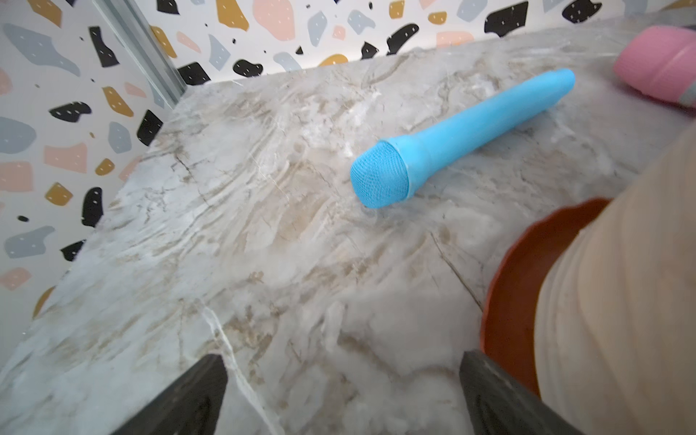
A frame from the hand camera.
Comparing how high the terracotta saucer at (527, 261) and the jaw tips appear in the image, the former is higher.
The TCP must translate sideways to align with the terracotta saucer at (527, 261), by 12.0cm right.
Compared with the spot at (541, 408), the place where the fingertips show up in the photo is higher.
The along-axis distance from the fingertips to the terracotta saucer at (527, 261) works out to 6.9cm.
